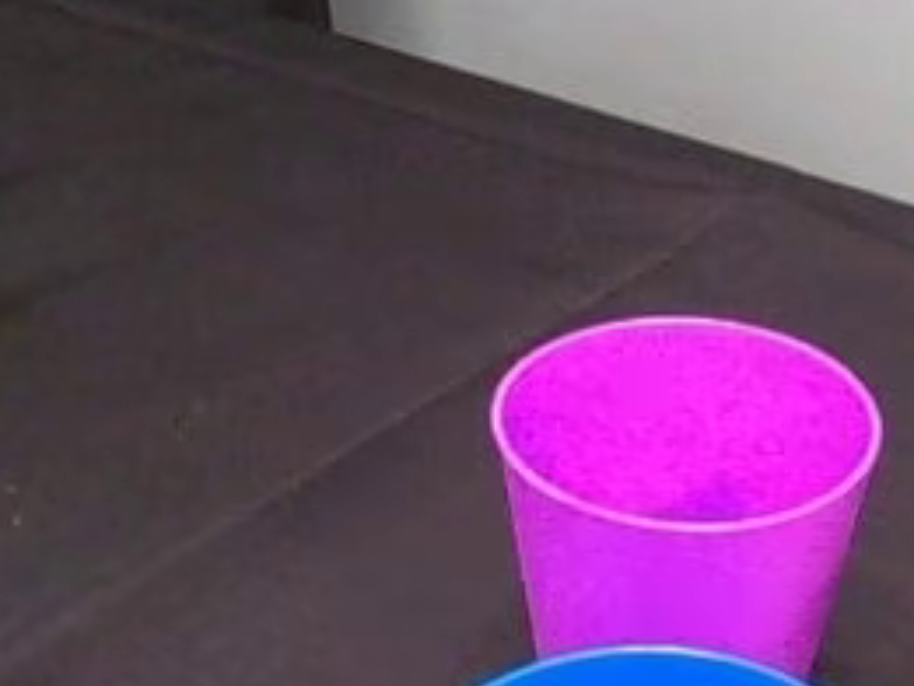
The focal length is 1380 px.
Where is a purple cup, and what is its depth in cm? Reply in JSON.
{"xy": [688, 460], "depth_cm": 26.9}
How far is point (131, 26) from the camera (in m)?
0.645
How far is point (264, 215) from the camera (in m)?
0.478
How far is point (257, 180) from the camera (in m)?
0.503
